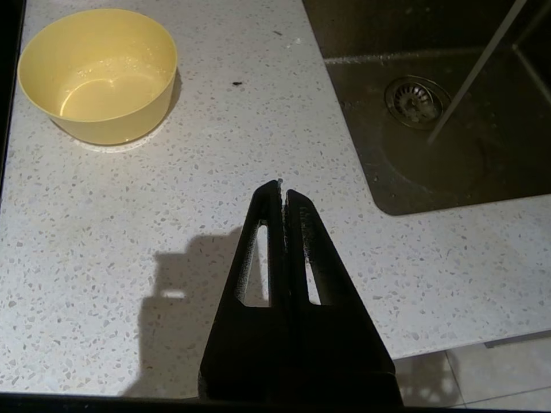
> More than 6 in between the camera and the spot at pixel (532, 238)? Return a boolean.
true
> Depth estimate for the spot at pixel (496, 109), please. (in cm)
about 67.0 cm
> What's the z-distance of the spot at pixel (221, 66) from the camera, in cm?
about 36.2 cm
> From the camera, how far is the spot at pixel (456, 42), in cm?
about 70.2 cm
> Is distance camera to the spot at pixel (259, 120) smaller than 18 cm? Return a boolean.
false
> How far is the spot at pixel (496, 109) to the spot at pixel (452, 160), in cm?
about 14.5 cm
